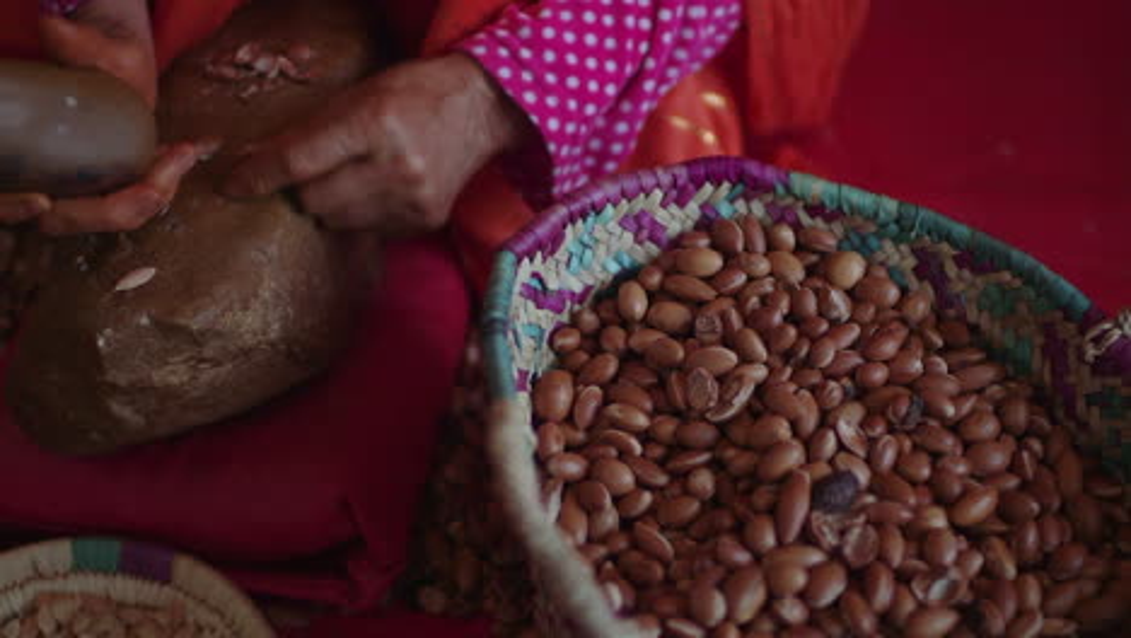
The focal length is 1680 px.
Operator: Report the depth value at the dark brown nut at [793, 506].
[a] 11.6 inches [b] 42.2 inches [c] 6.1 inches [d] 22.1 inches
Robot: d
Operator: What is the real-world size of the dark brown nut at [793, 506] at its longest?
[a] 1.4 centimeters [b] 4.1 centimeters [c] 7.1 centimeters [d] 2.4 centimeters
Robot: d
